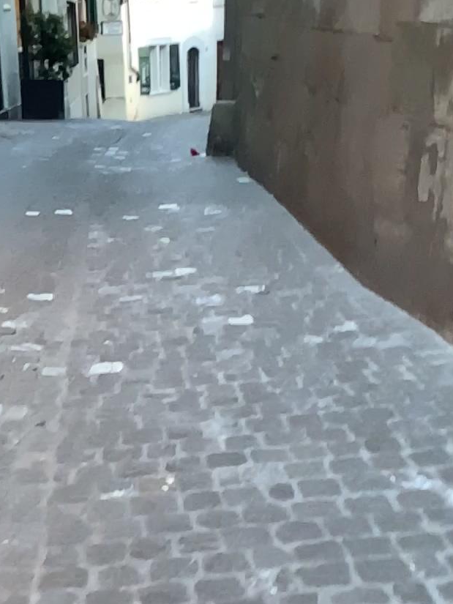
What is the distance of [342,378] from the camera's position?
11.9 ft

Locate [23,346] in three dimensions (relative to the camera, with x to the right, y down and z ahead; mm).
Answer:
(-716, 156, 4089)

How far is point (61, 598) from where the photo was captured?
2372 mm

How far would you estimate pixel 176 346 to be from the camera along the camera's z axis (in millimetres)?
4042

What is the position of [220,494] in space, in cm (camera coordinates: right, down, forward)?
(-1, 47, 284)

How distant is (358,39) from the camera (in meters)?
4.94

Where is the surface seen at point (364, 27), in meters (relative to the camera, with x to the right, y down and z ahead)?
(0.56, -1.12, 4.86)

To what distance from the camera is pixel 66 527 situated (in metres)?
2.70

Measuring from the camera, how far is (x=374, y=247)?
187 inches

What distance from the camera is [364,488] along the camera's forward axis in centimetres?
284

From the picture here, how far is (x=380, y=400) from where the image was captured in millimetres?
3431

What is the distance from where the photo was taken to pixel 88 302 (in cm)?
463
